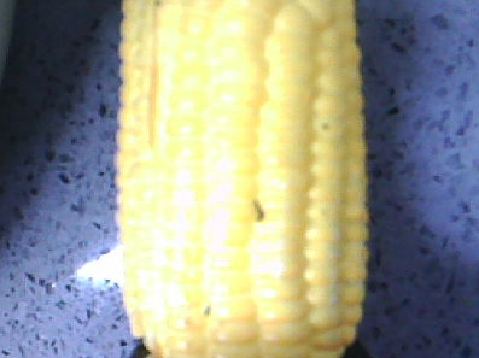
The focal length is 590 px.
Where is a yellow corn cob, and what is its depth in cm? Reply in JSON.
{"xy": [244, 223], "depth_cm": 8.6}
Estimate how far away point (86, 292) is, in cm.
14.8
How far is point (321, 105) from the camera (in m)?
0.090
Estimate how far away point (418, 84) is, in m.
0.130
